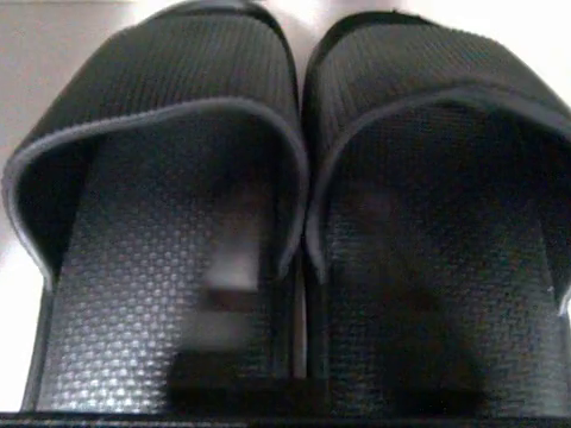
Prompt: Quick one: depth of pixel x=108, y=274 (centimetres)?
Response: 12.5 cm

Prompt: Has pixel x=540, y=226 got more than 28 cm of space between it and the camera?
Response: Nope

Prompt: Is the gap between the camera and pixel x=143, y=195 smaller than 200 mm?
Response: Yep

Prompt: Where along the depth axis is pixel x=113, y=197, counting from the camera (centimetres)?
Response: 13.5 cm

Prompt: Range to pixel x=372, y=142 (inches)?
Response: 4.3 in

